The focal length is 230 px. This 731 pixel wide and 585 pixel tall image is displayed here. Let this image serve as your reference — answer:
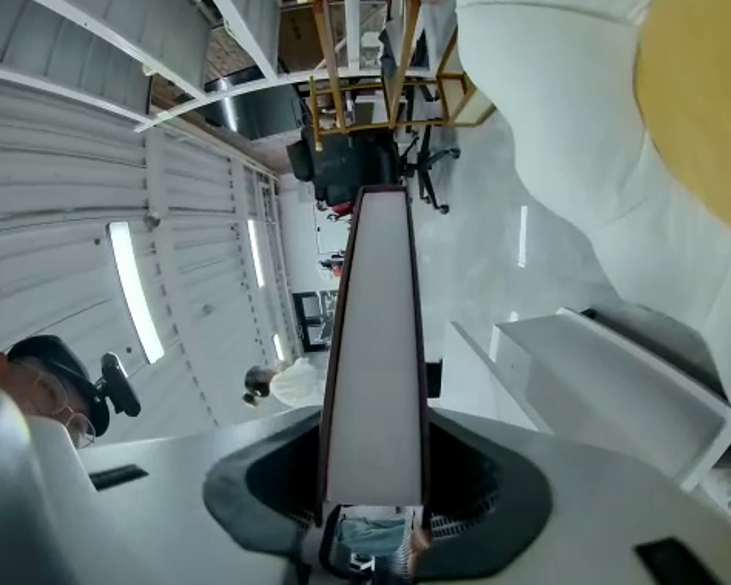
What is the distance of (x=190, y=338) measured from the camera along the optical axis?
273.8cm

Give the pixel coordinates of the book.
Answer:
[375,341]

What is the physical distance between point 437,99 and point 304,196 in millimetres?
4848

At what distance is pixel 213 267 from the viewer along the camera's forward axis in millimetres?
3502

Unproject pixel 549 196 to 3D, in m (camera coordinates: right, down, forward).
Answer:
(0.317, -0.167, 0.318)

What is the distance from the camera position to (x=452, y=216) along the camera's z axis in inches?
59.67

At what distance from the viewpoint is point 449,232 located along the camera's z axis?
63.50 inches

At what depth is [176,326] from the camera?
249.4cm

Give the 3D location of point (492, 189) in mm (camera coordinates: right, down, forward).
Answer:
(604, -498, 968)

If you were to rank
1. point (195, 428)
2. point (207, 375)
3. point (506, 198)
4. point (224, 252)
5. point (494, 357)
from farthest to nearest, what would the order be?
point (224, 252) > point (207, 375) > point (195, 428) > point (506, 198) > point (494, 357)

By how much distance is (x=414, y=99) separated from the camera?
178.4cm

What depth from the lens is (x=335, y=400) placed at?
8.1 centimetres

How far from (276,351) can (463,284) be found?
14.190ft

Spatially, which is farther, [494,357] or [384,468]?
[494,357]

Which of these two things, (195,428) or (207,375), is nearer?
(195,428)

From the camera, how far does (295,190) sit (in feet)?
18.184

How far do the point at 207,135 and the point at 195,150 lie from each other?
1.760 ft

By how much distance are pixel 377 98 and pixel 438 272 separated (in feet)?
6.163
